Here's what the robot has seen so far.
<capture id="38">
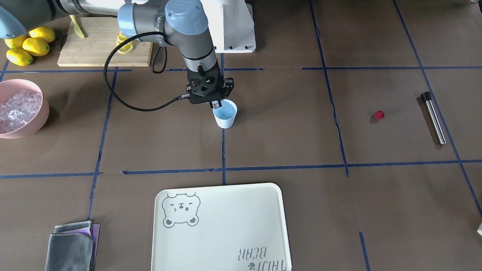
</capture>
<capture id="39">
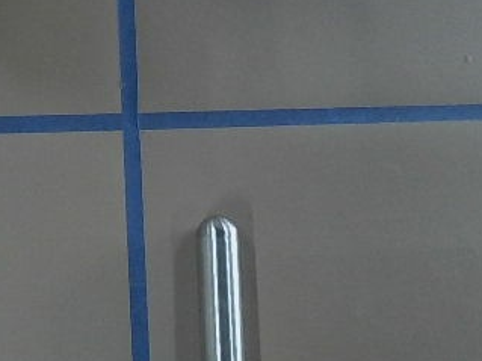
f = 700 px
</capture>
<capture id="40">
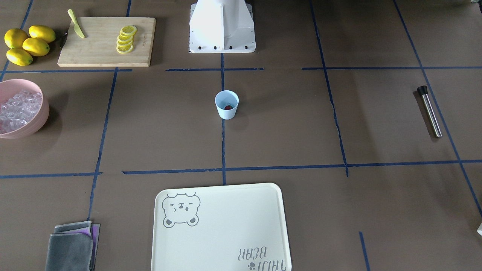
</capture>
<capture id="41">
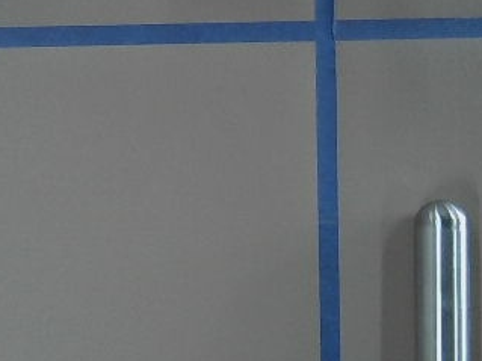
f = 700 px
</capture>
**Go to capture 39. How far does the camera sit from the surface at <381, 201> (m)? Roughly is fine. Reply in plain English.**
Along the camera's viewing axis, the surface at <381, 201> is 0.43m out.

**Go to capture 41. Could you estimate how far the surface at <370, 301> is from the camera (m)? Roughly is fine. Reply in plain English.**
The camera is separated from the surface at <370, 301> by 0.35m.

